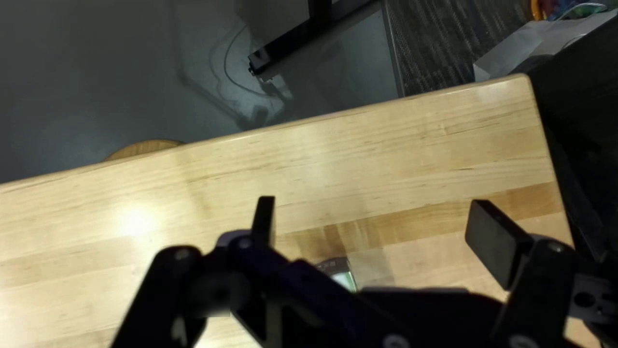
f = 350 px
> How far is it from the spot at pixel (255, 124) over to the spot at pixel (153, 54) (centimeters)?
51cm
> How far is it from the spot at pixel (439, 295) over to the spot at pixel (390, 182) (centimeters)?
22cm
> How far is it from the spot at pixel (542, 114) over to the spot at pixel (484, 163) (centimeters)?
47cm
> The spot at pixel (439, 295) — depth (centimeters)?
10cm
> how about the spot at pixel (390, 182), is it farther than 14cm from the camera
yes
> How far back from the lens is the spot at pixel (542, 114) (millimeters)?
664mm
